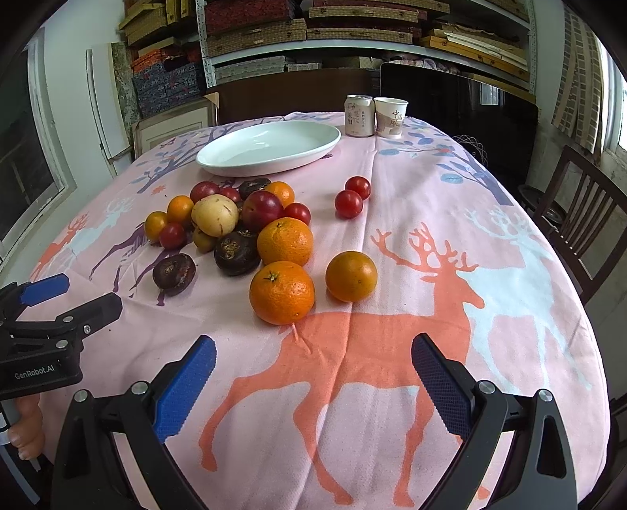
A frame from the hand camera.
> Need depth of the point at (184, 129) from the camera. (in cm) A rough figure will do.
Around 113 centimetres.
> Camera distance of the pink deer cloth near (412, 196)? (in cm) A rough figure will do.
The depth is 27 centimetres.
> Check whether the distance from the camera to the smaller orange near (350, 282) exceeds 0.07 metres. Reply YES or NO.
YES
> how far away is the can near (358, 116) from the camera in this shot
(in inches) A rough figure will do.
Roughly 17 inches from the viewpoint.
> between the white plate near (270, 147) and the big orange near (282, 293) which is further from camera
The farther one is the white plate.
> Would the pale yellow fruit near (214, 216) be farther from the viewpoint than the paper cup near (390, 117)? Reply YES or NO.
NO
